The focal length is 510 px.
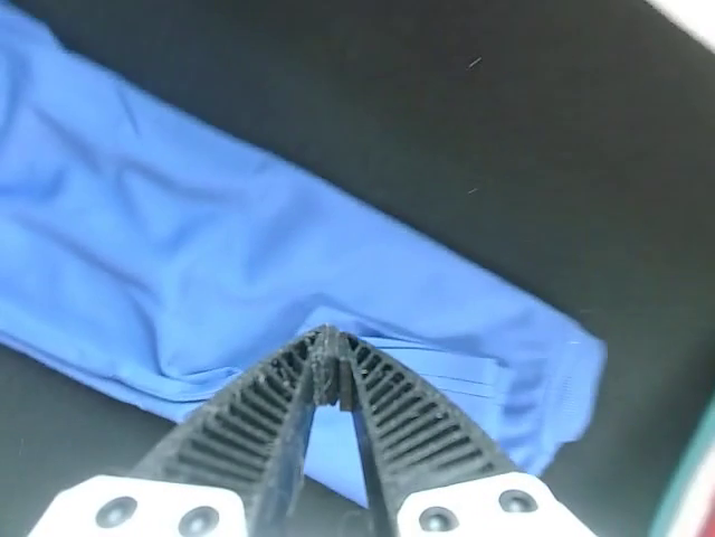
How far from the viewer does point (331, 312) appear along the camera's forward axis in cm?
27.9

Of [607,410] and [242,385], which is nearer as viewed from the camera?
[242,385]

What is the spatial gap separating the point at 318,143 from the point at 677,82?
229mm

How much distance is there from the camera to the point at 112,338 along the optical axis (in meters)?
0.270

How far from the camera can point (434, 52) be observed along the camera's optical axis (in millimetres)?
305

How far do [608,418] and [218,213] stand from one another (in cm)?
24.8

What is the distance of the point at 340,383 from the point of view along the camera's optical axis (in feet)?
0.386

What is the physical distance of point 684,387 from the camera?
11.65 inches

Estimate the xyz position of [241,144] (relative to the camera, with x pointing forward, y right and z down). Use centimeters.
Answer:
(28.7, -6.3, -6.5)

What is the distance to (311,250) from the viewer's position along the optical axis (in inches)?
11.14

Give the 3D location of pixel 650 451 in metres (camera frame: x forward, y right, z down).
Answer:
(0.289, 0.169, 0.109)

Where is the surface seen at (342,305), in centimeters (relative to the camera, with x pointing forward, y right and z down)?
(28.1, -0.6, 2.6)

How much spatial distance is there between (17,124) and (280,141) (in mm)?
145

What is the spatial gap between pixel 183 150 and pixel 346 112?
0.095 m

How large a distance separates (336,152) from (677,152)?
0.688 ft

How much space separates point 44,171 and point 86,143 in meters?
0.027

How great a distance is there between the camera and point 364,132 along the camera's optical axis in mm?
295

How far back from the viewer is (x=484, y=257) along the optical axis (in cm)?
29.4

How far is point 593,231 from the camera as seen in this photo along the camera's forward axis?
0.302 m

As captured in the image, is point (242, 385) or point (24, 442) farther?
point (24, 442)
